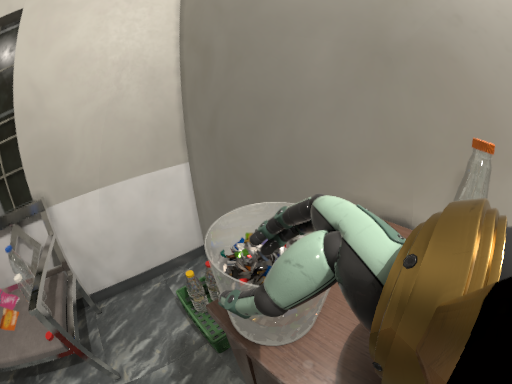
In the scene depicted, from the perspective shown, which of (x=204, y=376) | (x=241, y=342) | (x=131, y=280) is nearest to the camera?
(x=241, y=342)

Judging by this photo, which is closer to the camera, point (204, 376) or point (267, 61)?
point (267, 61)

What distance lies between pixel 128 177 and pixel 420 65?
131.6cm

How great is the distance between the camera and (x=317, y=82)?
1.494 feet

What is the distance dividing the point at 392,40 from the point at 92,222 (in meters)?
1.479

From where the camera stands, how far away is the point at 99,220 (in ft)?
3.001

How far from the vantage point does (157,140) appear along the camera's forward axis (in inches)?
41.60

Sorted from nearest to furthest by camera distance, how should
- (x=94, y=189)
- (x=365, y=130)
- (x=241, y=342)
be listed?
(x=241, y=342), (x=365, y=130), (x=94, y=189)

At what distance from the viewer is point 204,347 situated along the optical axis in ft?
2.607

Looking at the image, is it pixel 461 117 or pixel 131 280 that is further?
pixel 131 280

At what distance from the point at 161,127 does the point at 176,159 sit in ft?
0.739

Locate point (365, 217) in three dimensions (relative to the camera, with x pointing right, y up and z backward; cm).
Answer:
(4.4, -1.0, -7.2)

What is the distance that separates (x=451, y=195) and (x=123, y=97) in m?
1.372

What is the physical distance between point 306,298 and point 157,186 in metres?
1.235

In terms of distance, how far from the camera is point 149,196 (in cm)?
111.3

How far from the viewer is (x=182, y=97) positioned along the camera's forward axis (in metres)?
1.065

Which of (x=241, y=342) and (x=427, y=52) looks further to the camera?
(x=427, y=52)

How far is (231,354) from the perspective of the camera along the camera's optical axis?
76.5 cm

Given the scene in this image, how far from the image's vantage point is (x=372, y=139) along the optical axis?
1.317 ft

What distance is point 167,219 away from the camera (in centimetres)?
123.6

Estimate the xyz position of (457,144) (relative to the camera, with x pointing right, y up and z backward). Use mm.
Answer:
(406, 96, -248)

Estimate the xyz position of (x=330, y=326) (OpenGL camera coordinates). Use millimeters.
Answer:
(95, -172, -204)

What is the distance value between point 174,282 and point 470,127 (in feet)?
5.278
